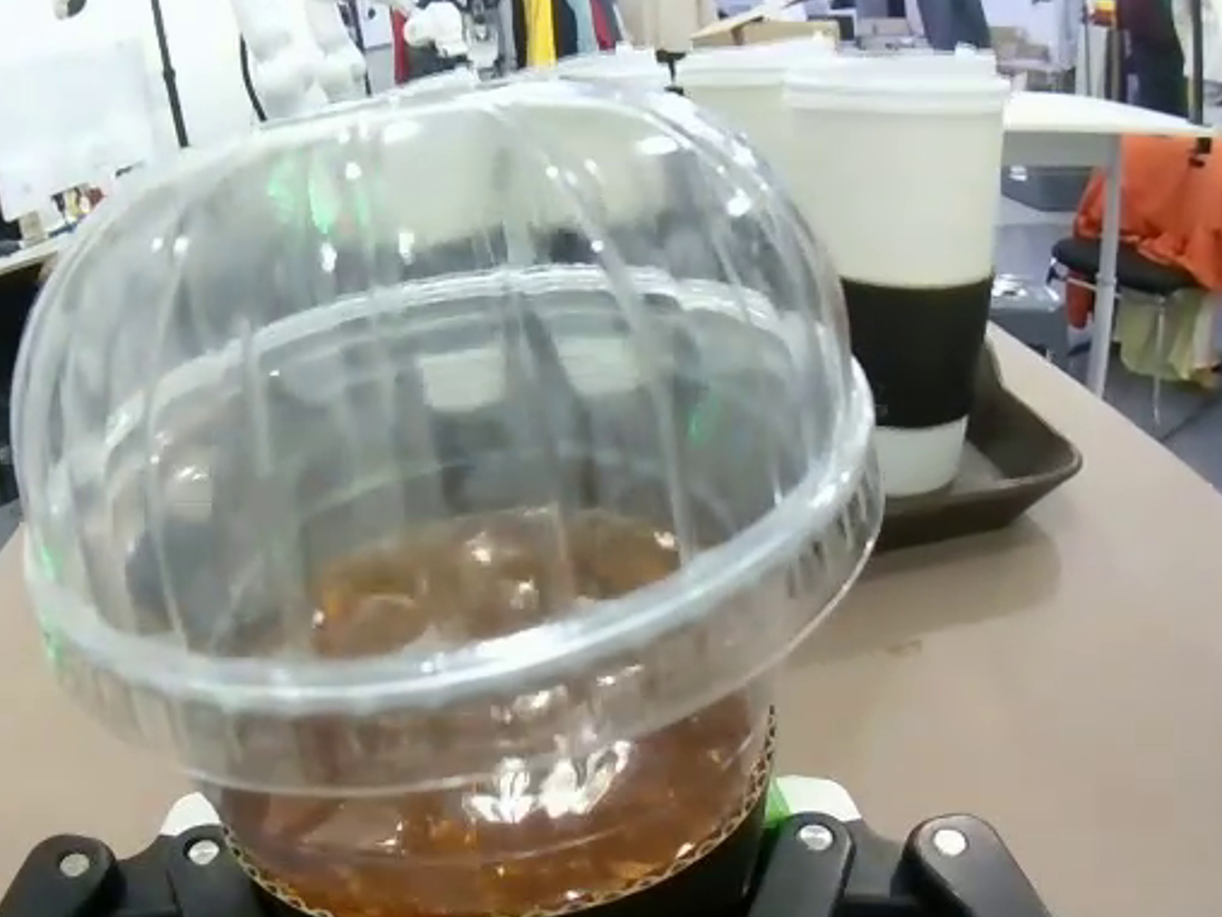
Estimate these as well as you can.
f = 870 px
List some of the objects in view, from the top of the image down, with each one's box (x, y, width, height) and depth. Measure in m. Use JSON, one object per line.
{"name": "white paper cup", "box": [678, 34, 159, 144], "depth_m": 0.372}
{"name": "white paper cup", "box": [782, 53, 228, 443], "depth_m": 0.265}
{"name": "white table", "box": [1003, 91, 207, 304], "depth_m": 1.443}
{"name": "black chair", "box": [1054, 236, 146, 202], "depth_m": 1.900}
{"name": "dark brown tray", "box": [878, 344, 204, 207], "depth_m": 0.332}

